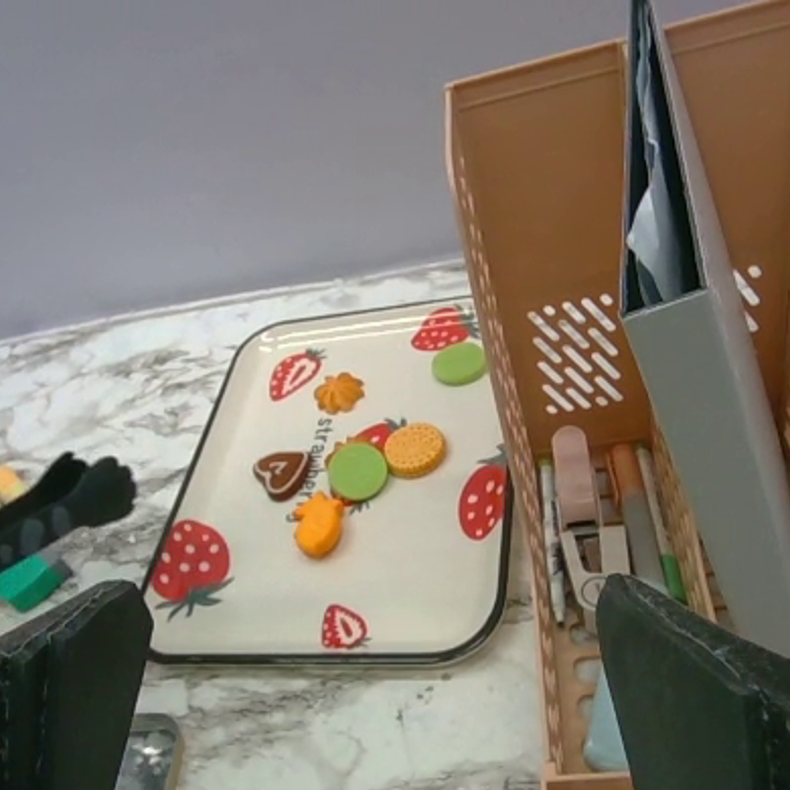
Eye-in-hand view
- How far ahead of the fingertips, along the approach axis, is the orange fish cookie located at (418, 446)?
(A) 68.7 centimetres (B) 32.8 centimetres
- B
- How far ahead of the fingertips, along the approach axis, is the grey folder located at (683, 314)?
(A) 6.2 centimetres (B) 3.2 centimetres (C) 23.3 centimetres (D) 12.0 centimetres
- A
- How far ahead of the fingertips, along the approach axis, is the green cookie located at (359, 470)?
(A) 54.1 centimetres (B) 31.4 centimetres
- B
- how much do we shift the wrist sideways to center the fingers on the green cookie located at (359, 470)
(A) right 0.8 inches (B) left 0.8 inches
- B
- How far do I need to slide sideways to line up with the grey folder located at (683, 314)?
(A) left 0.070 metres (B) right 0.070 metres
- B
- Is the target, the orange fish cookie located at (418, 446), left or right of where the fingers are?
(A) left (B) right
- B
